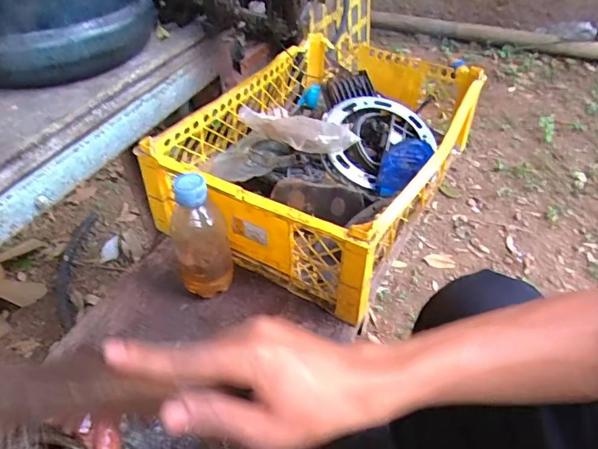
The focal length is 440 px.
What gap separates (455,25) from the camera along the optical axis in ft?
5.46

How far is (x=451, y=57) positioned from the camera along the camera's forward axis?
5.429 feet

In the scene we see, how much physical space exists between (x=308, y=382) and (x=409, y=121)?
51.8cm

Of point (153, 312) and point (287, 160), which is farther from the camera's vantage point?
point (287, 160)

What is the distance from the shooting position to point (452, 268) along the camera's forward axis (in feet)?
3.55

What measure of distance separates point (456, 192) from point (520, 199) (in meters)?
0.16

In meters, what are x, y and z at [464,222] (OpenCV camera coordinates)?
(0.439, -0.004, 1.175)

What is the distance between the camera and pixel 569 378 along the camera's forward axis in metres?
0.31

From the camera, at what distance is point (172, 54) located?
57.0 cm

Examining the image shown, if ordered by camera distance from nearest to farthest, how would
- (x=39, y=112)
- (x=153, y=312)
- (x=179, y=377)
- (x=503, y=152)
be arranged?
(x=179, y=377), (x=39, y=112), (x=153, y=312), (x=503, y=152)

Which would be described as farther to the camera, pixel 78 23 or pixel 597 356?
pixel 78 23

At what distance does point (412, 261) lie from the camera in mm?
1094

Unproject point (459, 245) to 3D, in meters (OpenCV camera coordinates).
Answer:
(0.408, 0.053, 1.123)

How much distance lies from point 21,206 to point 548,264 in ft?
3.48

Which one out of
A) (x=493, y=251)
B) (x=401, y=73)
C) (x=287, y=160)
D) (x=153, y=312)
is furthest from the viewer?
(x=493, y=251)

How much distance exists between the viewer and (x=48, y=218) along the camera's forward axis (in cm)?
117.8

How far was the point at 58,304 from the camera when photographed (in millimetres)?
1001

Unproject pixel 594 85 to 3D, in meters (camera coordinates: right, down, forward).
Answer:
(0.941, -0.443, 1.413)

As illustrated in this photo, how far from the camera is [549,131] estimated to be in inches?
52.73

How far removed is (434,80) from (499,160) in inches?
28.97

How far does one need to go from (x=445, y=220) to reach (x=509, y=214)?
166mm

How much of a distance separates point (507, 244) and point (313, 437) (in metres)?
0.99

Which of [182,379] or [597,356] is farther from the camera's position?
[597,356]
